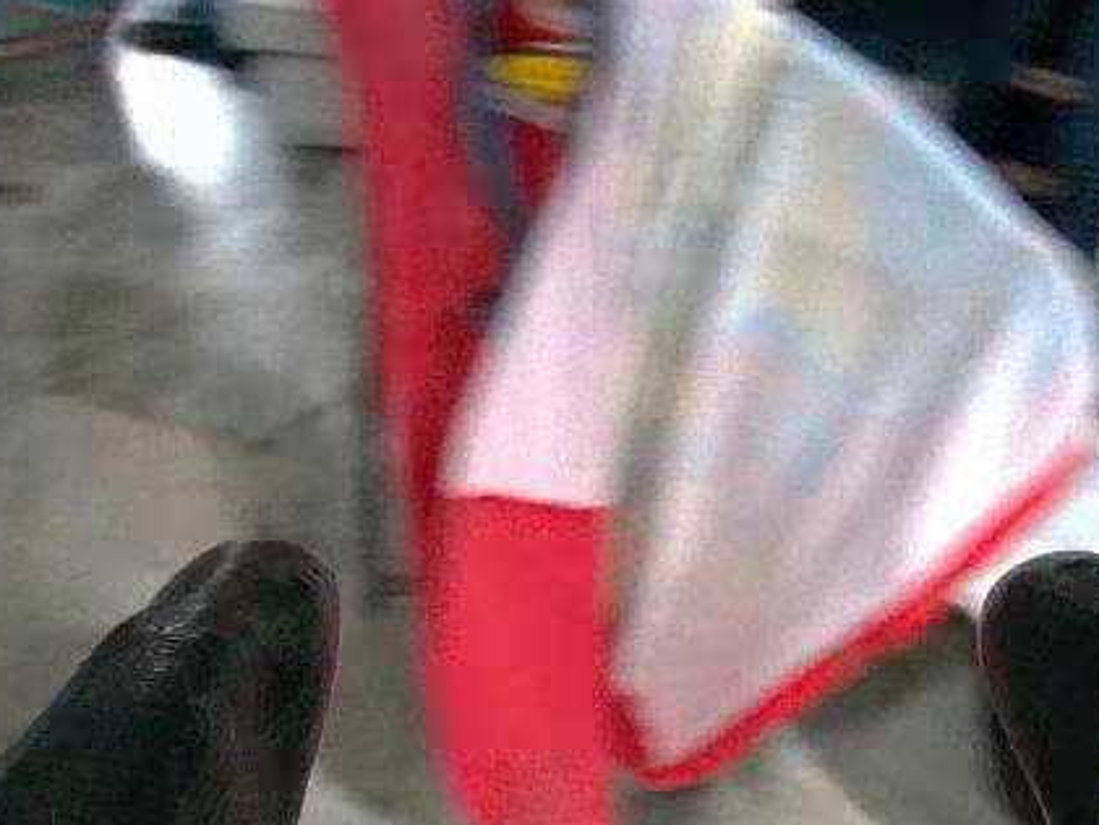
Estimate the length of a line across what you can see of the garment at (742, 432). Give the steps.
Actual size ≈ 23.0 cm
Endpoints: (487, 349), (1025, 525)
Size in the image = sqrt((1025 - 487)^2 + (525 - 349)^2) = 566 px
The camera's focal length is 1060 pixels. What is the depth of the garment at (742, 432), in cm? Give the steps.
Distance = focal length * actual size / size in the image = 1060 * 23.0 / 566 = 43.1 cm
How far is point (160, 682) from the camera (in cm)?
6.9
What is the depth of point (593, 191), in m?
0.410
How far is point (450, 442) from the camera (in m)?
0.531
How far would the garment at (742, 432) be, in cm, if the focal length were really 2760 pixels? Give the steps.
Distance = focal length * actual size / size in the image = 2760 * 23.0 / 566 = 112.2 cm
